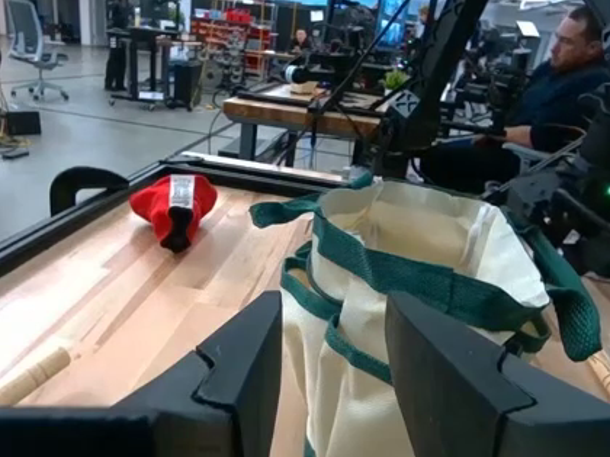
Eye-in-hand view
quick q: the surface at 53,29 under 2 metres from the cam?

no

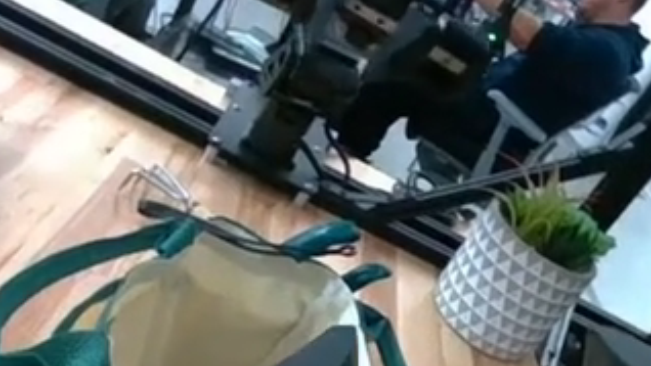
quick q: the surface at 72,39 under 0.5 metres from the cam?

no

